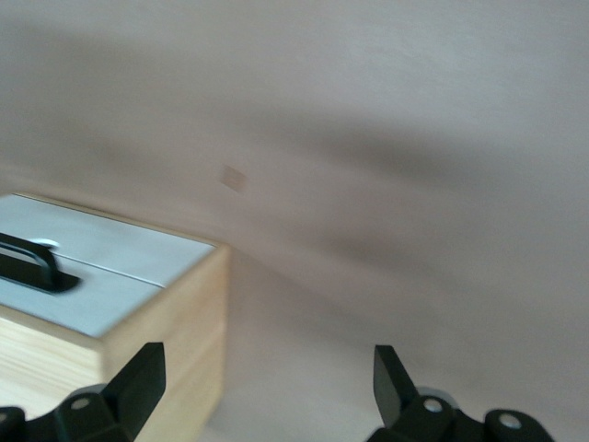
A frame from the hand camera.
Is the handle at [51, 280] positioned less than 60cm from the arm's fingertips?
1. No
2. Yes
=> 2
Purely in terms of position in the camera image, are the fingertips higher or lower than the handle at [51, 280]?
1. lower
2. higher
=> 1
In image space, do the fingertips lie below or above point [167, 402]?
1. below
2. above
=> 2
